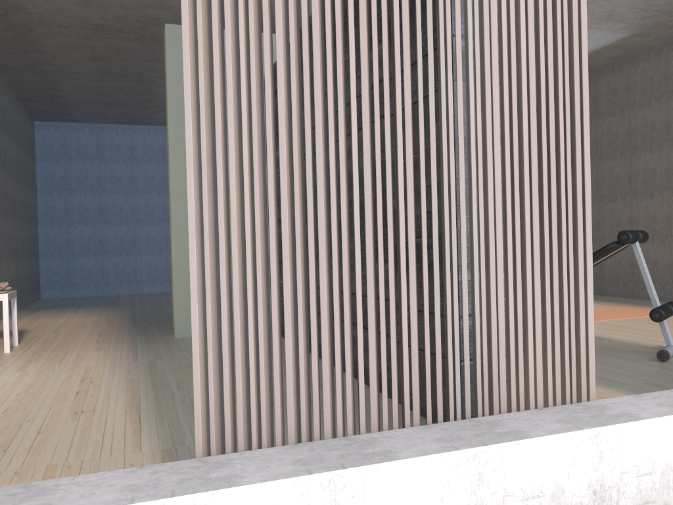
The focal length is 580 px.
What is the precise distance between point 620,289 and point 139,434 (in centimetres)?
613

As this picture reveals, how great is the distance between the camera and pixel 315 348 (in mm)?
1365

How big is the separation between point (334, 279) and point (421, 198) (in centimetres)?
30

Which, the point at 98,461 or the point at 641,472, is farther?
the point at 98,461

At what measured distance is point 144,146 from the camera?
9.59 meters

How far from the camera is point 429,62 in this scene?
147cm

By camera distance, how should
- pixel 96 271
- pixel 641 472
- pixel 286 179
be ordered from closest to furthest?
1. pixel 286 179
2. pixel 641 472
3. pixel 96 271

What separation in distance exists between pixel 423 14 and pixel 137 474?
1.90 metres

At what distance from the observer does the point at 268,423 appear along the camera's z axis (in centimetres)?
135

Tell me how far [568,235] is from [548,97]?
15.1 inches

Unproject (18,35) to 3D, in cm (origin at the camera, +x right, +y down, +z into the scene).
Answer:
(-300, -204, 549)

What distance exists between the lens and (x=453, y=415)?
4.87ft

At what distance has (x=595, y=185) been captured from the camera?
7.13 meters

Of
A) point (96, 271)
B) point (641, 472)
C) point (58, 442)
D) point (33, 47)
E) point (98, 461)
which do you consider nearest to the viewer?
point (641, 472)

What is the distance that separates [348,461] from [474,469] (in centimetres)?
28

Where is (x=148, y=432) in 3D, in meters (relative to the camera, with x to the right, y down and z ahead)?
(-0.73, 0.70, 2.27)

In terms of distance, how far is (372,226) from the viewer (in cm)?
142

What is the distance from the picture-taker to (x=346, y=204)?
140 centimetres

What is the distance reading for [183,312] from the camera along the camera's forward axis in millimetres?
4699

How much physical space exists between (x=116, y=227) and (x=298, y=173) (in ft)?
28.9

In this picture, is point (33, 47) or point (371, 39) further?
point (33, 47)

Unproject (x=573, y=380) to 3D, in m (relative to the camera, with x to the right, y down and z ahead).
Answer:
(0.66, 0.35, 1.62)

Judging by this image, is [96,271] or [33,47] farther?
[96,271]
